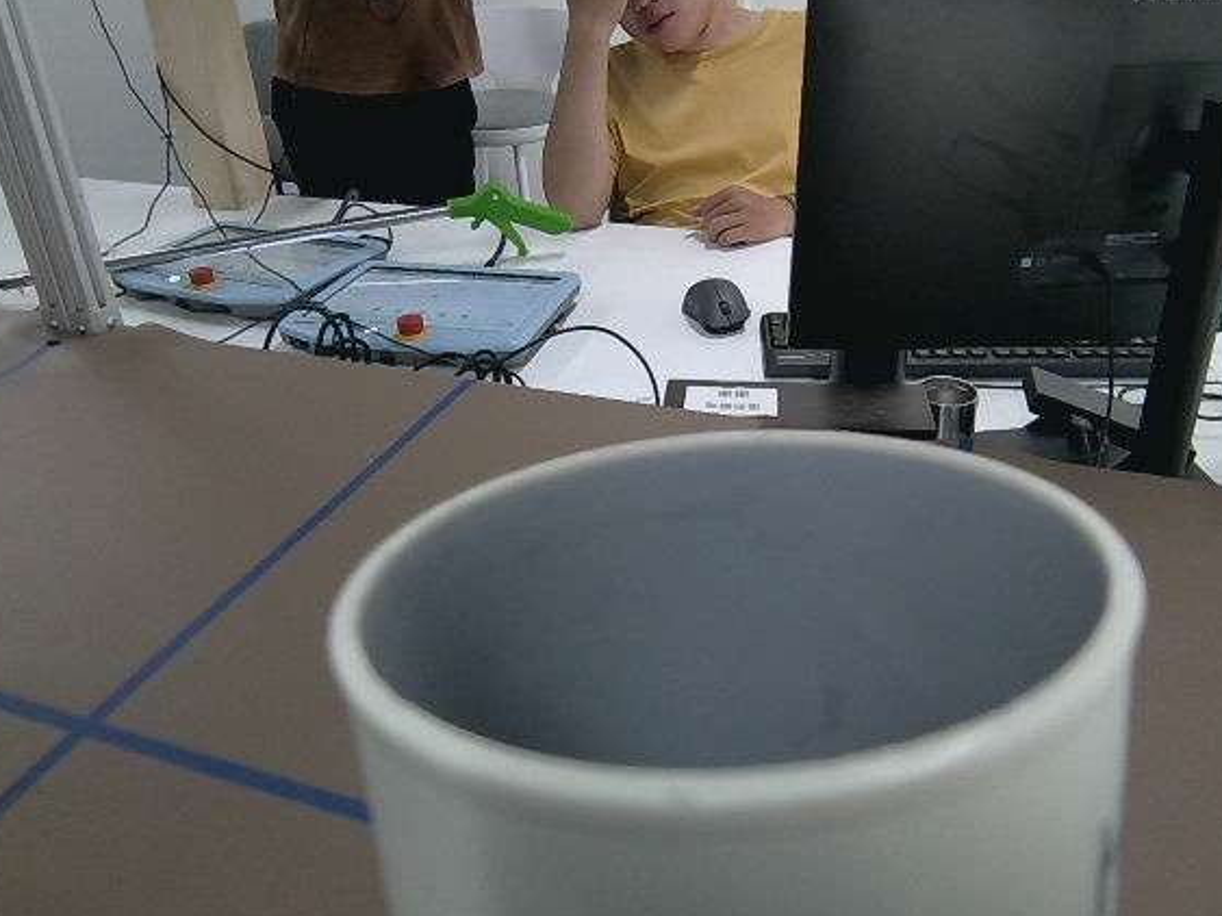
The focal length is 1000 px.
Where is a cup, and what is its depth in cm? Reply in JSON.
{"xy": [775, 676], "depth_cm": 15.3}
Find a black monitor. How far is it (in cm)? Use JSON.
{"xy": [1016, 66], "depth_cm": 69.0}
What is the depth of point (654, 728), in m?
0.15
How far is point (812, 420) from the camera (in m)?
0.83
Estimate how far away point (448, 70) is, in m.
1.89
